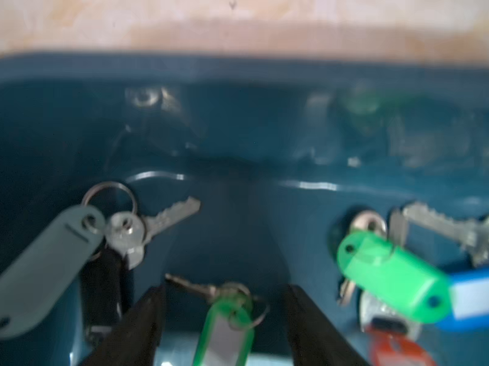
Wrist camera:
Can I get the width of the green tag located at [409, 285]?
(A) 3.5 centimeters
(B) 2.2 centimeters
(B) 2.2 centimeters
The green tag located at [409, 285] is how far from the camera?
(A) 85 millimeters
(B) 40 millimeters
(A) 85 millimeters
